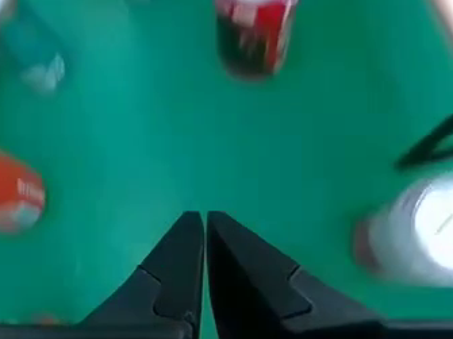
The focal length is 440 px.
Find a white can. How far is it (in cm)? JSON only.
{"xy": [440, 241], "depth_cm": 24.2}
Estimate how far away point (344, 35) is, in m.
0.41
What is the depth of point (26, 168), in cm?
38.6
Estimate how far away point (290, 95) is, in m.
0.41
